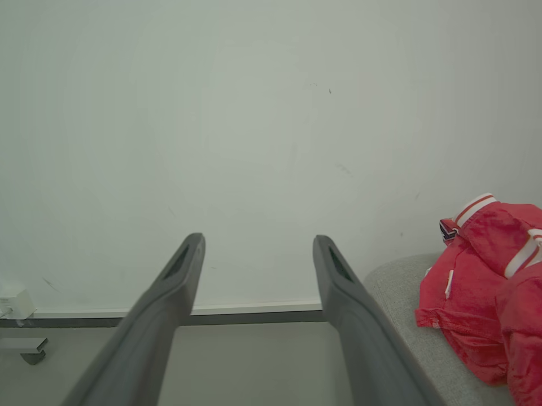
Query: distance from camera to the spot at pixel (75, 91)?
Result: 613 mm
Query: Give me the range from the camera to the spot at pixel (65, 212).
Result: 719 mm
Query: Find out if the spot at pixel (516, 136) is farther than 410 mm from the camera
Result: Yes
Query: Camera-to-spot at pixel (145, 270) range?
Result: 761 mm
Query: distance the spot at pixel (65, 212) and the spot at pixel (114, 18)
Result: 492 mm
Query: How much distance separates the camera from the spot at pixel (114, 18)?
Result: 559 mm
